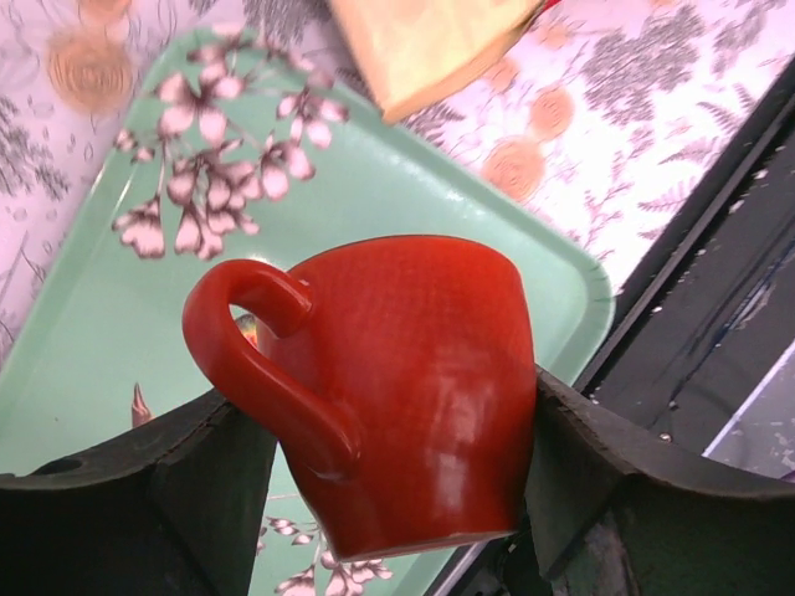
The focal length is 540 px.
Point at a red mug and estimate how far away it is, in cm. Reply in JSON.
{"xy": [384, 379], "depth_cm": 9.4}
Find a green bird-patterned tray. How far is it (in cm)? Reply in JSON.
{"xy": [260, 170], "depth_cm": 29.4}
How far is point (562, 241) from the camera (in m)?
0.33
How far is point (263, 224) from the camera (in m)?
0.30
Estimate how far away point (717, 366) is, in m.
0.40
